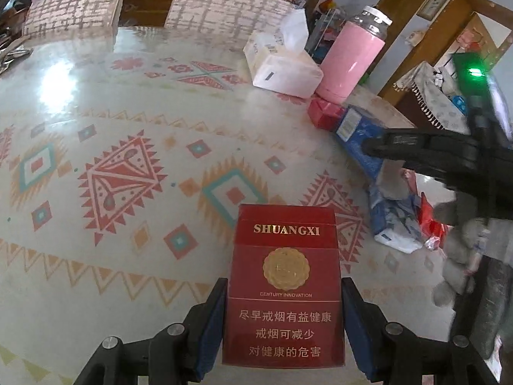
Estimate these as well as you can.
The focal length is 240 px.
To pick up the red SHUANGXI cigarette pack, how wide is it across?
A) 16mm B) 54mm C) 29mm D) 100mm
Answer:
B) 54mm
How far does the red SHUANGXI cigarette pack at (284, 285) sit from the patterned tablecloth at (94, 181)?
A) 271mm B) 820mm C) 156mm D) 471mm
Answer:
C) 156mm
